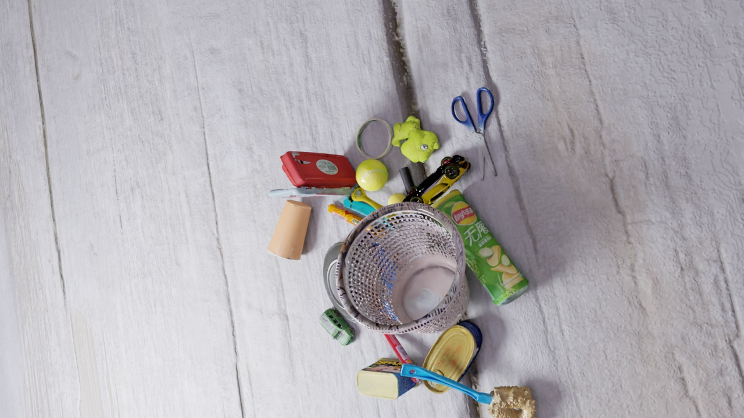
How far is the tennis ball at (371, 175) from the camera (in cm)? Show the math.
Edge pixels: (355, 175), (388, 175)
True span parallel to the image plane ≈ 6.7 cm
Span in pixels = 388 - 355 = 33 px
Focal length ≈ 530 px
Depth = focal length · true span / span in pixels = 530 · 6.7 / 33 = 107.6 cm
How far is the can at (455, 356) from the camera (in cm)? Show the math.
Edge pixels: (473, 323), (429, 390)
True span parallel to the image plane ≈ 15.1 cm
Span in pixels = √((473 - 429)² + (390 - 323)²) = 80 px
Depth = focal length · true span / span in pixels = 530 · 15.1 / 80 = 100.0 cm
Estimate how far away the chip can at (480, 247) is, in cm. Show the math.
Edge pixels: (441, 198), (515, 298)
True span parallel to the image plane ≈ 22.7 cm
Span in pixels = √((515 - 441)² + (298 - 198)²) = 124 px
Depth = focal length · true span / span in pixels = 530 · 22.7 / 124 = 97.0 cm
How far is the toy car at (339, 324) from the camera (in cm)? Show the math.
Edge pixels: (323, 311), (351, 342)
True span parallel to the image plane ≈ 9.0 cm
Span in pixels = √((351 - 323)² + (342 - 311)²) = 42 px
Depth = focal length · true span / span in pixels = 530 · 9.0 / 42 = 113.6 cm
